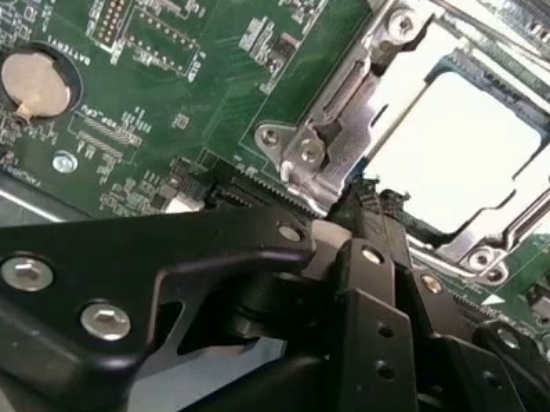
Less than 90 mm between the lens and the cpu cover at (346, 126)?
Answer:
no
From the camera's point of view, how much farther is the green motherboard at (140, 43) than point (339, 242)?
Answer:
37 mm
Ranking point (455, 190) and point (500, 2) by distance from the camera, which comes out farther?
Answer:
point (455, 190)
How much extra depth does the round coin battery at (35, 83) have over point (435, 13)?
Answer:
26 mm
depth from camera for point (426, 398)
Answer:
90 mm
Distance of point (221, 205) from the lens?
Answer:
183 mm
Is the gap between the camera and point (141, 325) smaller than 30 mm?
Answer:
no
